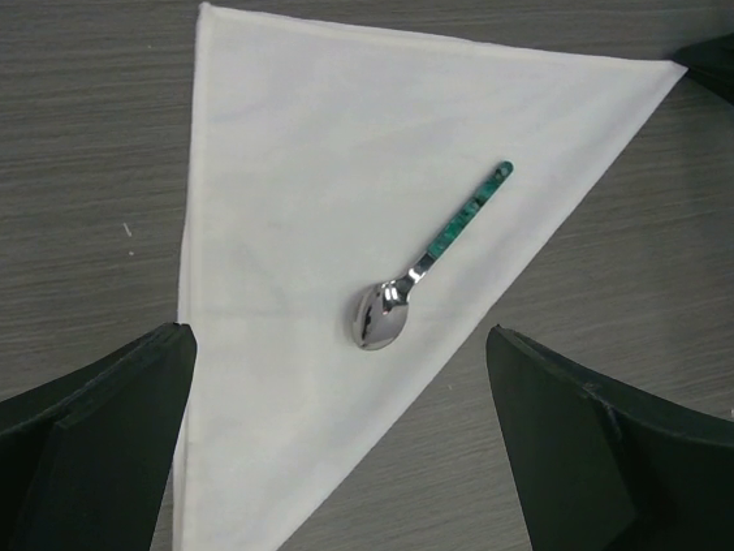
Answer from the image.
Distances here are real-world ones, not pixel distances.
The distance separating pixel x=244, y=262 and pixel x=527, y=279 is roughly 9.5 inches.
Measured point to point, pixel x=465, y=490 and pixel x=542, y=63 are 15.3 inches apart.
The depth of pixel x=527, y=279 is 17.6 inches.
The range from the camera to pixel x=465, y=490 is 16.0 inches.
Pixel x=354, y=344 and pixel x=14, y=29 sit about 13.6 inches from each other.
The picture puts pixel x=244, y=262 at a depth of 15.1 inches.
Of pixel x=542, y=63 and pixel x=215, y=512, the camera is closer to pixel x=215, y=512.
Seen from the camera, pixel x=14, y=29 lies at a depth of 14.4 inches.
